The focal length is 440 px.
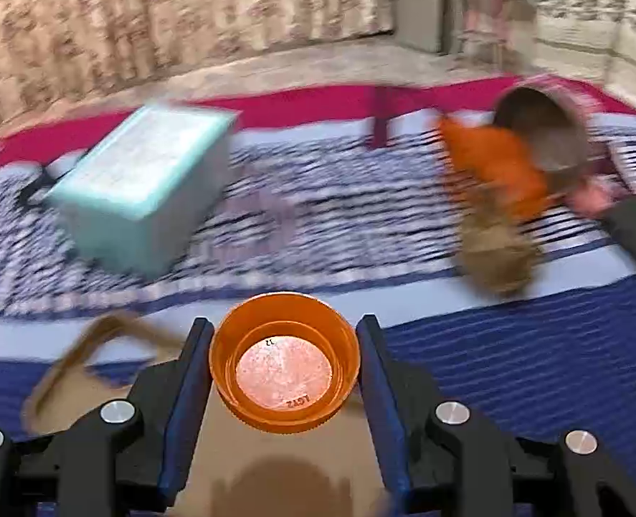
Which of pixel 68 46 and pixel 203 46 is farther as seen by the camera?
pixel 203 46

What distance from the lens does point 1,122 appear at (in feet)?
5.427

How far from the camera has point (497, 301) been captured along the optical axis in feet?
0.705

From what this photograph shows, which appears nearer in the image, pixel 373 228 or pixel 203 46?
pixel 373 228

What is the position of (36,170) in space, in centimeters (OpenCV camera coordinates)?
(-22.2, -6.7, 29.4)

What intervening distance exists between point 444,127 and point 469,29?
2.571m

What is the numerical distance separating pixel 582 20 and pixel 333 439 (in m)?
2.094

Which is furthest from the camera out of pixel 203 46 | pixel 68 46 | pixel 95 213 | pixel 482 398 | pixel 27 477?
pixel 203 46

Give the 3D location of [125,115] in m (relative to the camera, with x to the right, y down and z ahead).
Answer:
(-0.173, -0.128, 0.359)

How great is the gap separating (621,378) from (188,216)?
0.242m

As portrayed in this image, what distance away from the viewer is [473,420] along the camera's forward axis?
0.075m

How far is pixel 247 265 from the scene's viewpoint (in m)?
0.230

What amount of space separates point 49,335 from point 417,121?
0.979 ft

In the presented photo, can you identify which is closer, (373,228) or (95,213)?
(95,213)

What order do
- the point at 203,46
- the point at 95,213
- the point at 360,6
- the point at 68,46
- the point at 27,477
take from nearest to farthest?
the point at 27,477
the point at 95,213
the point at 68,46
the point at 203,46
the point at 360,6

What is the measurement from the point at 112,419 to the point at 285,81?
2.127 m

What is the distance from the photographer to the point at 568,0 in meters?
1.504

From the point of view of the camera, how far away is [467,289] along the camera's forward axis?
0.223m

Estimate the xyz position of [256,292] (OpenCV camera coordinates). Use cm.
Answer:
(-3.0, 1.7, 21.5)

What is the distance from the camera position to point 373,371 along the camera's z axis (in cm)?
9.5

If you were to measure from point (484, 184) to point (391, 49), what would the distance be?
2636 millimetres

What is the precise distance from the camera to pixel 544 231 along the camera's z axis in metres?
0.253

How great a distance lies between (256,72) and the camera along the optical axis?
212.4 cm
